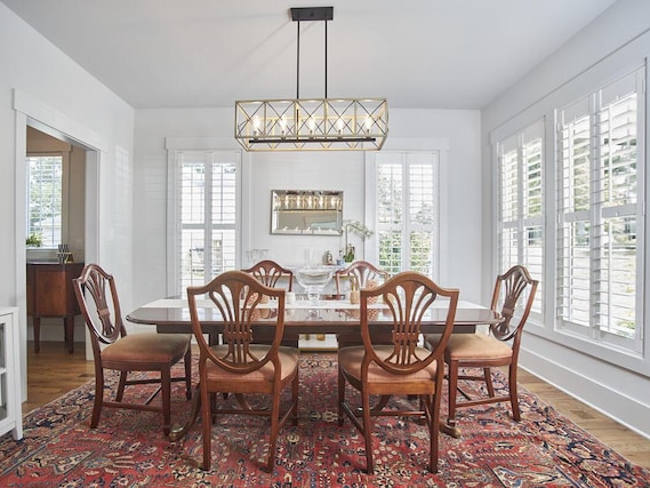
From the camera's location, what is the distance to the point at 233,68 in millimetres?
3207

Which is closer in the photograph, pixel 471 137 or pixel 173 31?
pixel 173 31

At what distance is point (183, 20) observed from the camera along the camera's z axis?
2.50 metres

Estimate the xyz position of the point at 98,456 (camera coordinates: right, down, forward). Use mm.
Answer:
(-1172, 1099, 1785)

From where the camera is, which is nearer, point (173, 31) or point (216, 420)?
point (216, 420)

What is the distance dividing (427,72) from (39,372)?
14.5ft

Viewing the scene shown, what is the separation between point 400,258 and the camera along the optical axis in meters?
4.21

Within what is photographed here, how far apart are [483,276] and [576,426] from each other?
7.00ft

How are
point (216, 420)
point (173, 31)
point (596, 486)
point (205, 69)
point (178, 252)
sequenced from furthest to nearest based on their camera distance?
point (178, 252) > point (205, 69) > point (173, 31) > point (216, 420) > point (596, 486)

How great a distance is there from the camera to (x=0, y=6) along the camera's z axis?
89.6 inches

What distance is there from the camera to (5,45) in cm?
232

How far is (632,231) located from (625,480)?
4.69ft

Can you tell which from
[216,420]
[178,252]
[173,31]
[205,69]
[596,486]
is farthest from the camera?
[178,252]

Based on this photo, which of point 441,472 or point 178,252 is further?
point 178,252

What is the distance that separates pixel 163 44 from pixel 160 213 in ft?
6.32

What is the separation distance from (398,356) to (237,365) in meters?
0.80

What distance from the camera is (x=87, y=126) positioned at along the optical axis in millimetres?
3243

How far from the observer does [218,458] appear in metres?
1.79

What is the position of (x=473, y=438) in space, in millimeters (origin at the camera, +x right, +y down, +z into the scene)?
(843, 1106, 2041)

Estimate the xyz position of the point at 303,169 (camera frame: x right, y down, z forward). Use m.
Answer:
(-0.26, -0.88, 4.17)

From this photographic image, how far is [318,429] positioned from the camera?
209 cm

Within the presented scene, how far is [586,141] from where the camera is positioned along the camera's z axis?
2.68m

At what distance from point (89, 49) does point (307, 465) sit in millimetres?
3478
